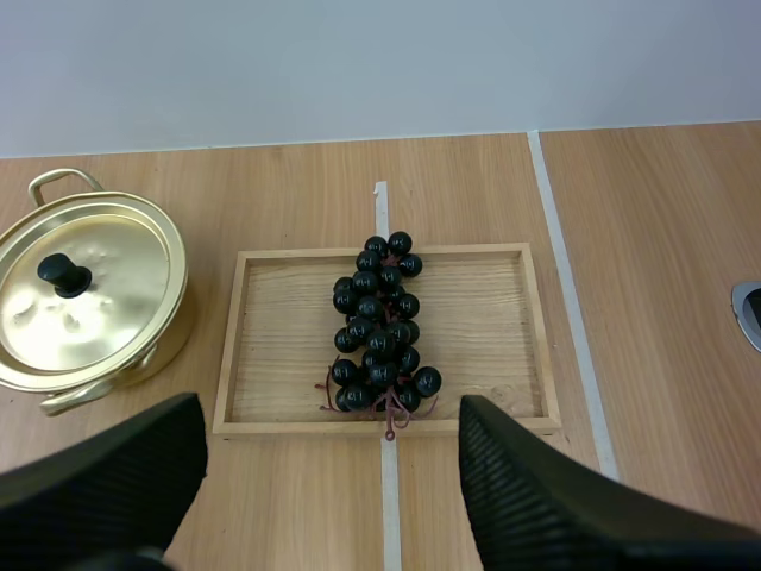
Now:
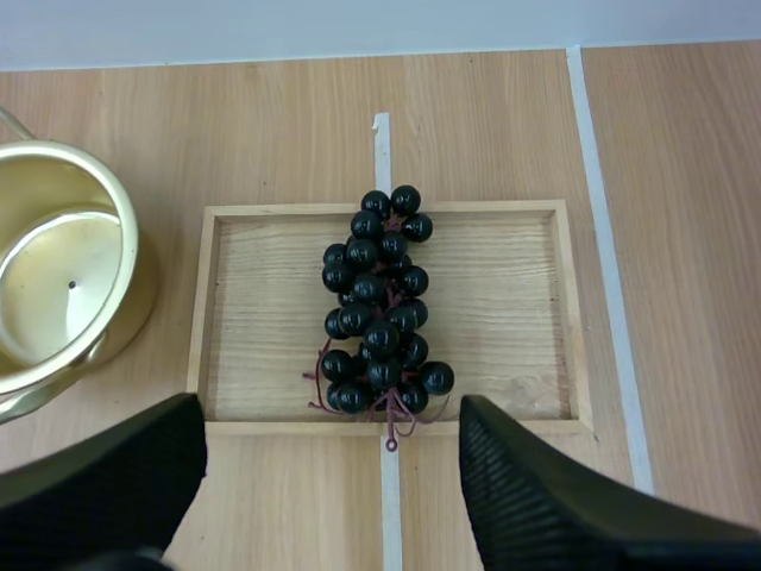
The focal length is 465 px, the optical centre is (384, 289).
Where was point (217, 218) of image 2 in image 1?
[247, 260]
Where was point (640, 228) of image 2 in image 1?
[594, 267]
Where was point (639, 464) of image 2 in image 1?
[605, 461]
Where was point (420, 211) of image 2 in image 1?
[412, 252]
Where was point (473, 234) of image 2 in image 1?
[456, 272]
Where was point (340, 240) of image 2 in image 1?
[347, 275]
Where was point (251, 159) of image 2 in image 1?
[275, 218]
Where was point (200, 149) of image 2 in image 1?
[234, 210]
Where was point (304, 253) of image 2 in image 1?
[318, 289]
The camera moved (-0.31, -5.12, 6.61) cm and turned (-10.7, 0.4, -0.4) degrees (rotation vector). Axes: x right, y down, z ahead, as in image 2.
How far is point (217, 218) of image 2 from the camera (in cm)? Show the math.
Same point in image 1: (247, 260)
Lens distortion: small
Without the rotation = (247, 260) rotated by (10.7, -0.4, 0.4) degrees = (240, 170)
Parallax in y = 170 − 218 = -48 px
Pixels from centre = 170 − 289 = -119 px
Depth = (focal length × move down − pixels from centre × move ahead) / parallax = (465 × (-5.12) − (-119) × 6.61) / (-48) = (-2380.8 − (-786.59)) / (-48) = -1594.21 / (-48) = 33.2 cm
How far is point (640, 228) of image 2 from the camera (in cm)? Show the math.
Same point in image 1: (594, 267)
Lens distortion: small
Without the rotation = (594, 267) rotated by (10.7, -0.4, 0.4) degrees = (596, 180)
Parallax in y = 180 − 228 = -48 px
Pixels from centre = 180 − 289 = -109 px
Depth = (focal length × move down − pixels from centre × move ahead) / parallax = (465 × (-5.12) − (-109) × 6.61) / (-48) = (-2380.8 − (-720.49)) / (-48) = -1660.31 / (-48) = 34.6 cm
